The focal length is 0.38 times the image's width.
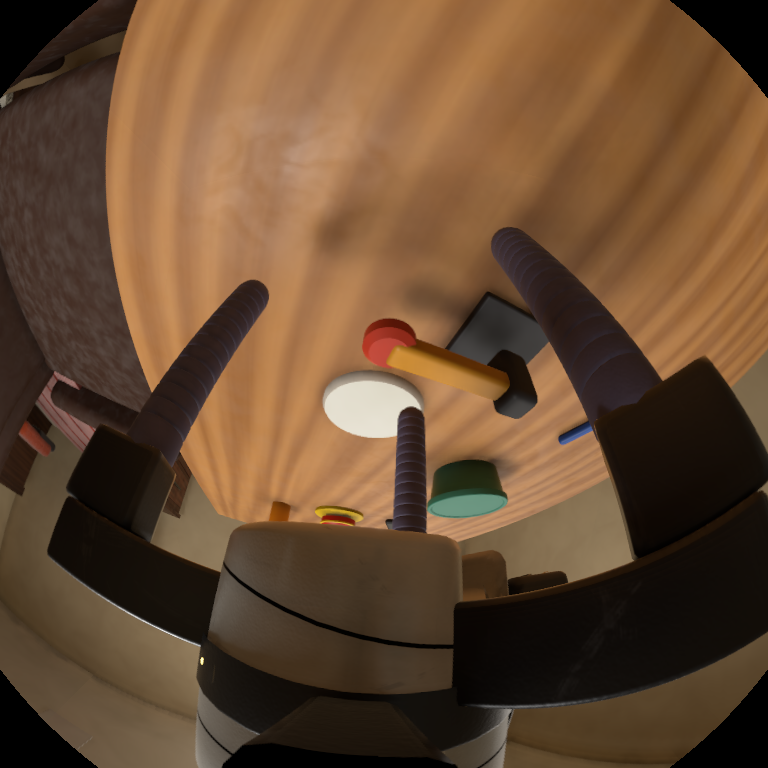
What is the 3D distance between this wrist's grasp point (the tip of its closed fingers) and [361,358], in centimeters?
10.3

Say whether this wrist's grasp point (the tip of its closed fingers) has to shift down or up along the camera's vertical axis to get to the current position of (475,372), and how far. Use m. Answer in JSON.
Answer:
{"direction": "down", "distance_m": 0.023}

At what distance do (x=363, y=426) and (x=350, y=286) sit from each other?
0.491 feet

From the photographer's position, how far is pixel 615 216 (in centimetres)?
12.2

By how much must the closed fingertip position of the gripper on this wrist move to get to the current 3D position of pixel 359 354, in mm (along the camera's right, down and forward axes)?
(-22, 6, 97)

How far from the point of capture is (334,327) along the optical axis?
214mm

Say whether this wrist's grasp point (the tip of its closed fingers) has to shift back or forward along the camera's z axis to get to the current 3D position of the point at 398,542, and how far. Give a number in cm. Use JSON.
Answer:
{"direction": "back", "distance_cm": 10.0}

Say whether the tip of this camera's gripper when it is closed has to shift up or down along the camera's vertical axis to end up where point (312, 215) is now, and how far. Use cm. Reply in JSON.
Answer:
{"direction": "up", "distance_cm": 7.1}

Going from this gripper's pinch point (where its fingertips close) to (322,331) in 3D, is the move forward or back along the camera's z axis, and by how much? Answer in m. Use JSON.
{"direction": "forward", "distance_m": 0.080}

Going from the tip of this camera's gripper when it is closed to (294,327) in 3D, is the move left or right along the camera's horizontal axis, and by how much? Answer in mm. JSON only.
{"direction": "left", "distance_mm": 72}

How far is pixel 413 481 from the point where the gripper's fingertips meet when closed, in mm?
80

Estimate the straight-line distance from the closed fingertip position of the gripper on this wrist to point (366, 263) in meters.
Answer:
0.06

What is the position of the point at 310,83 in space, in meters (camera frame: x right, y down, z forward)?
(-0.038, -0.155, 0.087)

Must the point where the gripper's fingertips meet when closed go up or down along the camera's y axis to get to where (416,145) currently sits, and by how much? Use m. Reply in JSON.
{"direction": "up", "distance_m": 0.096}

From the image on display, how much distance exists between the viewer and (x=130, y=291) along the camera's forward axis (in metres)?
0.18

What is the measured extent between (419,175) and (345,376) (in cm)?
17.1

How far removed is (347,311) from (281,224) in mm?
78

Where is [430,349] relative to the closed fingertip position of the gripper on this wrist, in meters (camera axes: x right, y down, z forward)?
(0.023, 0.011, 0.018)

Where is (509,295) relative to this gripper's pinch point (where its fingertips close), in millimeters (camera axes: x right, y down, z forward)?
(85, -32, 44)

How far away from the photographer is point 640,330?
0.18m
